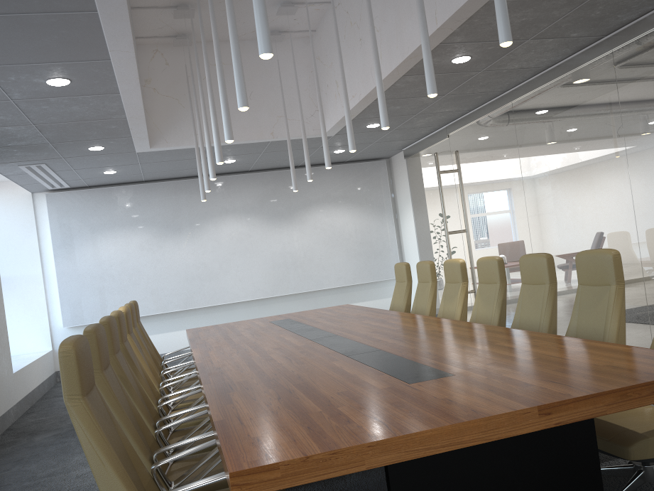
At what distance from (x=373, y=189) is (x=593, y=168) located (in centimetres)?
631

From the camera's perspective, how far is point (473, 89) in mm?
8130

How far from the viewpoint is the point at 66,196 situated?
11596 millimetres

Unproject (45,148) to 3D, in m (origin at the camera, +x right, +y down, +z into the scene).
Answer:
(-3.68, -1.26, 8.27)

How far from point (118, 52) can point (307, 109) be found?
4.74m

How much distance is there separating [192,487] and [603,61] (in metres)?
6.12

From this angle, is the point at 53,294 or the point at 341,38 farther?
the point at 53,294

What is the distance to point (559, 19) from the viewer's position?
5.83 meters

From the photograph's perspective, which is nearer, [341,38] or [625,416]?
[625,416]

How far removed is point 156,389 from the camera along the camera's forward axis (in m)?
5.52

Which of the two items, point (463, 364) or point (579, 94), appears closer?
point (463, 364)

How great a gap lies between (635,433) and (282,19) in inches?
287

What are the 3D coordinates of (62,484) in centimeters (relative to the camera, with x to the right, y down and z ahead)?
(-224, 203, 534)

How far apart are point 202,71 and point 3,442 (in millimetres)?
5579

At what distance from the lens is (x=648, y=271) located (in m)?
6.44

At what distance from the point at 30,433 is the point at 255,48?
609 centimetres

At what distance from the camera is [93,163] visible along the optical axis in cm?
963

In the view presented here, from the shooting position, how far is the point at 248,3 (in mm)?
8178

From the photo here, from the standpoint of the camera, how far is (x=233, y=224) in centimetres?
1231

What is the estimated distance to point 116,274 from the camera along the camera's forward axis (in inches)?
462

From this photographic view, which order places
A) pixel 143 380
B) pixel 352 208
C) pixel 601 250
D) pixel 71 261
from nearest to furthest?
pixel 601 250, pixel 143 380, pixel 71 261, pixel 352 208

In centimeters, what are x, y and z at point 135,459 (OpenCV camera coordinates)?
(-96, 107, 315)

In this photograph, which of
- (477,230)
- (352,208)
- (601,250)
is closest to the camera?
(601,250)
